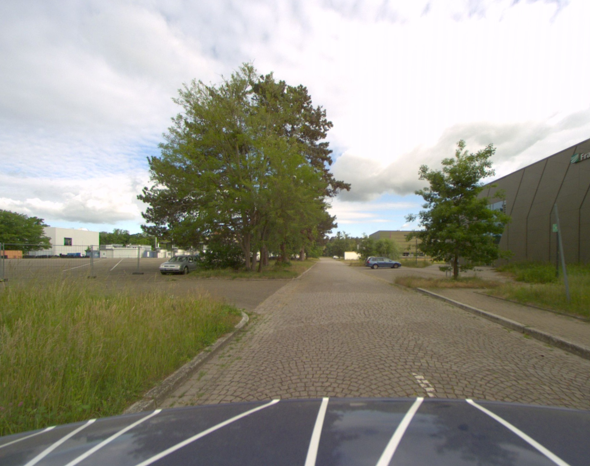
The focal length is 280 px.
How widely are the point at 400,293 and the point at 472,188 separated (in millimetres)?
7013

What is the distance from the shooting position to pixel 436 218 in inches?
506

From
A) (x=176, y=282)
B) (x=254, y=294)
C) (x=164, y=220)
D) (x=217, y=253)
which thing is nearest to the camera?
(x=254, y=294)

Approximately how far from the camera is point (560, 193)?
20964mm

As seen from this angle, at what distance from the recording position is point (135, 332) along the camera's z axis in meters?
3.97

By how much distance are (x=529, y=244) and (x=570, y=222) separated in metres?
4.61

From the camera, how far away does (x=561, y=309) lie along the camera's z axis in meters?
6.50

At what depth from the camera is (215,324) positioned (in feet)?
19.0

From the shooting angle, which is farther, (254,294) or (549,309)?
(254,294)

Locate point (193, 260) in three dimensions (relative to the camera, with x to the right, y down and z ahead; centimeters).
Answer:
(-783, 228, 2298)

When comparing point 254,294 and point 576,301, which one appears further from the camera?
point 254,294

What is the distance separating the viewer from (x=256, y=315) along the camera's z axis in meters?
8.18

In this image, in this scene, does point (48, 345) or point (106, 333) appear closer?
point (48, 345)

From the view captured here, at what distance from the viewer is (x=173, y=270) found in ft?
67.7

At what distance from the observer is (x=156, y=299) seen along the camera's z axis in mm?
6477

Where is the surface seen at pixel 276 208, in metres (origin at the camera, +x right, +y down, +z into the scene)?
(-0.93, -1.30, 15.95)

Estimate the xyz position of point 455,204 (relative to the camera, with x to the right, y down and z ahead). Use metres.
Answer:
(8.71, -1.53, 14.43)

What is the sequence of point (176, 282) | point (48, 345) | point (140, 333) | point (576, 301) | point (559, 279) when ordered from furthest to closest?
point (176, 282), point (559, 279), point (576, 301), point (140, 333), point (48, 345)

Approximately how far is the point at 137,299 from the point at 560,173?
97.6ft

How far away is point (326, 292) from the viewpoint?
12152 mm

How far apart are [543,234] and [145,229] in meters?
34.0

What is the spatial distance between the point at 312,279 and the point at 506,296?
1235cm

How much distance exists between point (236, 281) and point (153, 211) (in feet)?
39.2
